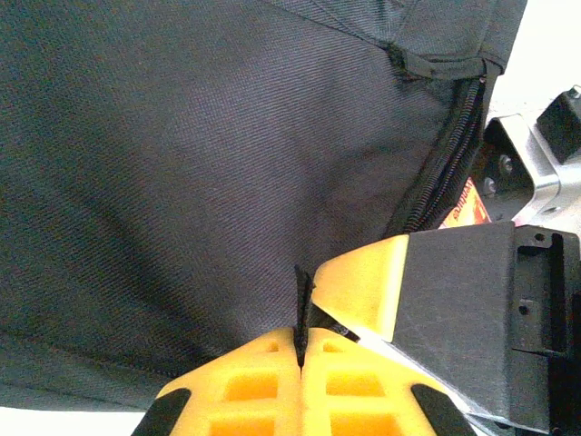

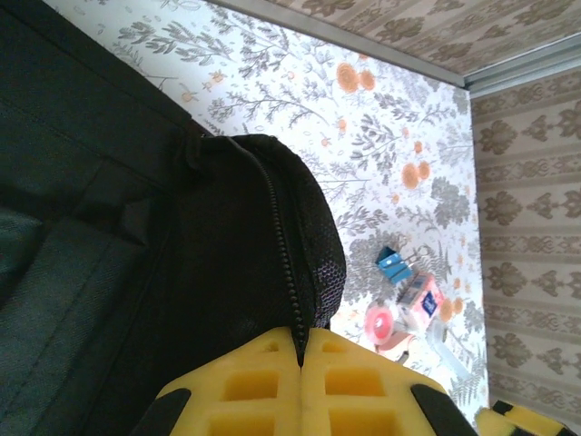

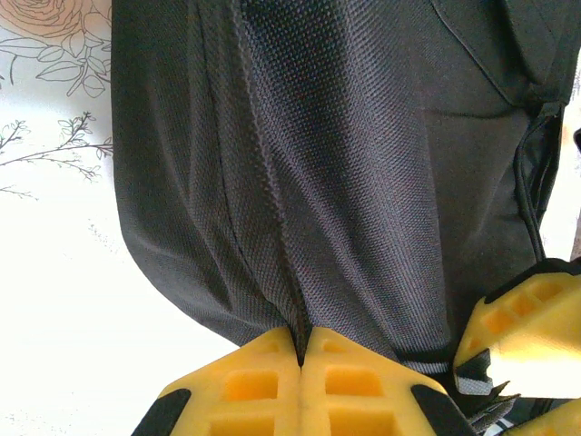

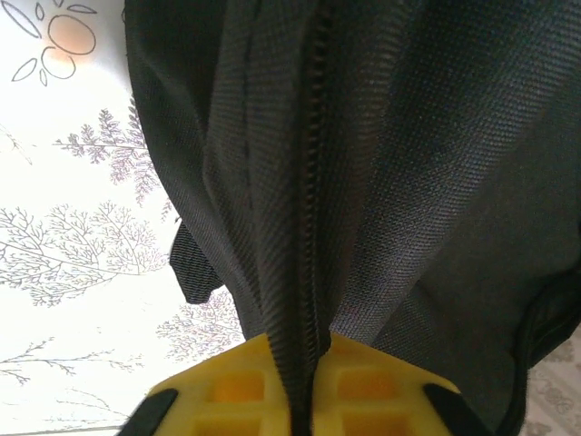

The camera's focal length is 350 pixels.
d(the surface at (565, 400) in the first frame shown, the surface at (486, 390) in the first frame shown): 2.1 cm
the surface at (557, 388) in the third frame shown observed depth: 14.6 cm
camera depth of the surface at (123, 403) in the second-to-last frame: 20.1 cm
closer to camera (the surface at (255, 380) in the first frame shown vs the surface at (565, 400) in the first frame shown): the surface at (255, 380) in the first frame shown
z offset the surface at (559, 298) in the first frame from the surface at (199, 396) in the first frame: 4.5 cm
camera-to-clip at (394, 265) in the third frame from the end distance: 49.1 cm
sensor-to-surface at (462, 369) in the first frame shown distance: 9.8 cm
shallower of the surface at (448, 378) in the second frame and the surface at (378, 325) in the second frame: the surface at (378, 325) in the second frame
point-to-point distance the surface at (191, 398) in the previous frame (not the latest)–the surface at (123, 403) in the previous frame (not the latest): 17.7 cm
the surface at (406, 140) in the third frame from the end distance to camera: 54.9 cm
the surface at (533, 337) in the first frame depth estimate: 10.4 cm
